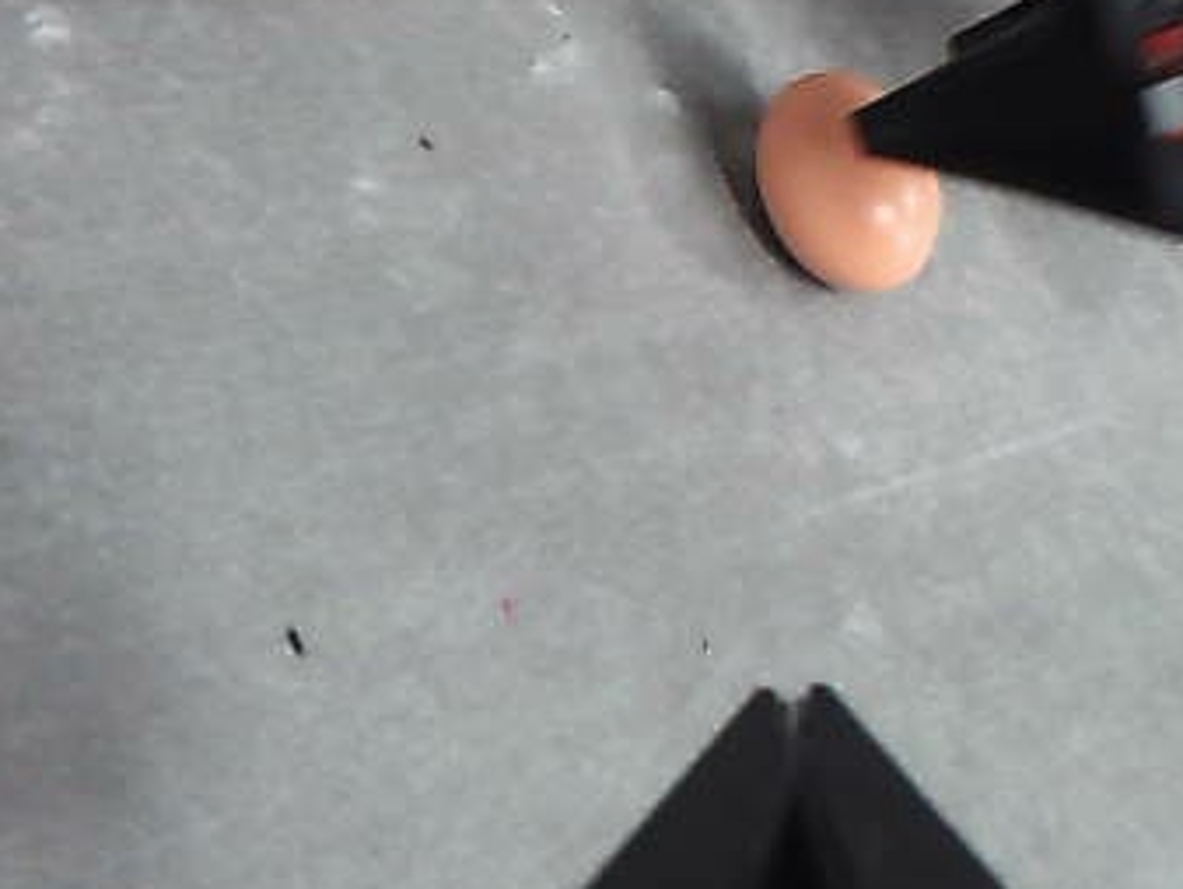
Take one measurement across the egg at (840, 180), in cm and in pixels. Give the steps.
True span ≈ 5.7 cm
Endpoints: (784, 92), (905, 281)
Span in the image = √((905 − 784)² + (281 − 92)²) = 224 px
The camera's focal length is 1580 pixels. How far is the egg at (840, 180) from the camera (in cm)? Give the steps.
Distance from the camera = focal length × true span ÷ span in the image = 1580 × 5.7 ÷ 224 = 40.2 cm
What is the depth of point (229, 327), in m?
0.316
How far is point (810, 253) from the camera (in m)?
0.399
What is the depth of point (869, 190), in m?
0.396
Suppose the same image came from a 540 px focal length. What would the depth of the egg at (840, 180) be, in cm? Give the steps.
Distance from the camera = focal length × true span ÷ span in the image = 540 × 5.7 ÷ 224 = 13.7 cm
